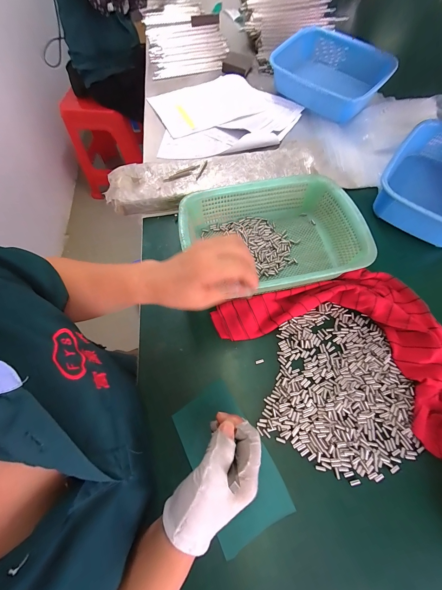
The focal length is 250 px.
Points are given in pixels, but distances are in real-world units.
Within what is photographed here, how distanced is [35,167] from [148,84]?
2.684ft

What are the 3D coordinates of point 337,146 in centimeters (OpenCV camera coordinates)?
(29.0, -37.1, 61.8)

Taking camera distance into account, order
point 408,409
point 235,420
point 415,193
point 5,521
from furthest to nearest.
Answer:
1. point 415,193
2. point 408,409
3. point 235,420
4. point 5,521

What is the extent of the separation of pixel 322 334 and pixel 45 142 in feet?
5.663

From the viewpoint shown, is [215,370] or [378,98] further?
[378,98]

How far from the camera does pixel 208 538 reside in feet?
0.754

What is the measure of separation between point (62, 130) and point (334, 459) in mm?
1800

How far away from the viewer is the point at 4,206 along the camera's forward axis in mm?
1190

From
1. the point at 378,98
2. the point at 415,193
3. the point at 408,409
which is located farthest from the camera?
the point at 378,98

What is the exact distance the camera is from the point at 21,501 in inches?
6.24

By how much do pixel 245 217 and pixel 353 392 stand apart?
366 mm

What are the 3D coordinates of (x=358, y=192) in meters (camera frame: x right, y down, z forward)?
(0.313, -0.232, 0.562)

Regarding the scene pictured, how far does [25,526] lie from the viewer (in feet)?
0.515

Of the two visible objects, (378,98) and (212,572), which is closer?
(212,572)

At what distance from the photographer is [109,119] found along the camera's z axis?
3.750ft

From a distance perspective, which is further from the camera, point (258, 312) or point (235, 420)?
point (258, 312)

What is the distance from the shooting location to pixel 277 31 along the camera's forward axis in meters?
0.769

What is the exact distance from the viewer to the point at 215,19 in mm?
851

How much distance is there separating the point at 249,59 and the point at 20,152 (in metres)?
1.009

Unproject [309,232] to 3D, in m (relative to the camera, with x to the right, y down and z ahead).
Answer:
(0.178, -0.124, 0.495)

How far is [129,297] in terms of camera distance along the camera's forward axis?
0.974 feet

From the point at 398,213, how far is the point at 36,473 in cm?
62.9

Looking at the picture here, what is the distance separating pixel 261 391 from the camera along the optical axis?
14.61 inches
